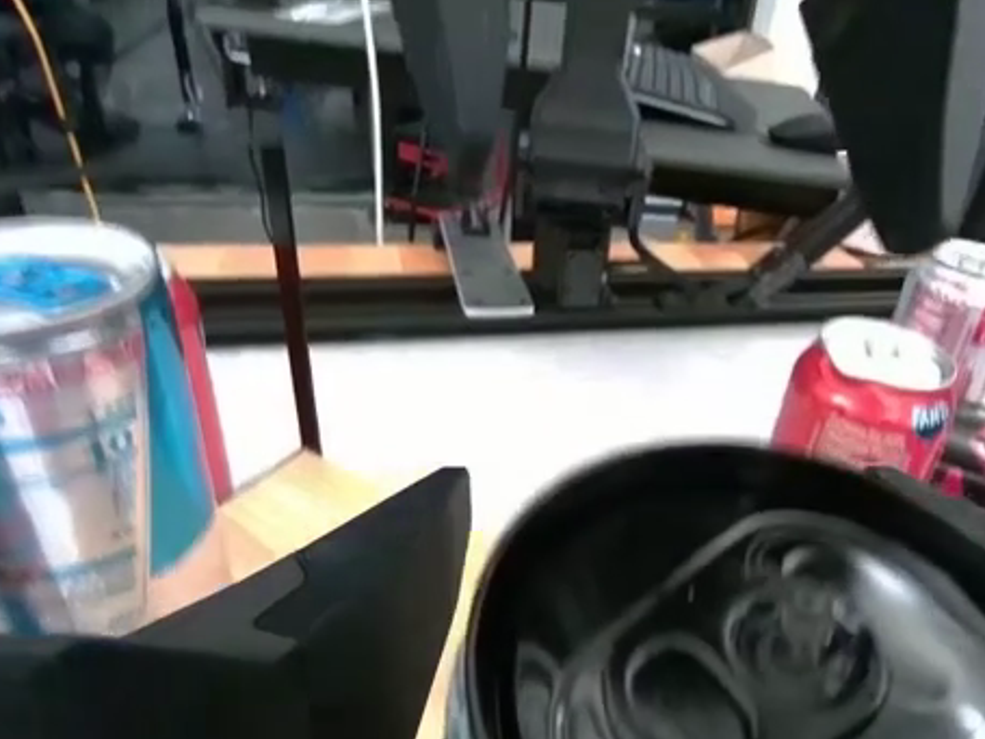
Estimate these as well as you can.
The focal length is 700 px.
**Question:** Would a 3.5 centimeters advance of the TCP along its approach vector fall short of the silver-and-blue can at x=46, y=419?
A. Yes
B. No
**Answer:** B

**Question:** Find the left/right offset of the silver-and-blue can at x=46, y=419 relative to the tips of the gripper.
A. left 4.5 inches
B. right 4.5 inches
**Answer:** A

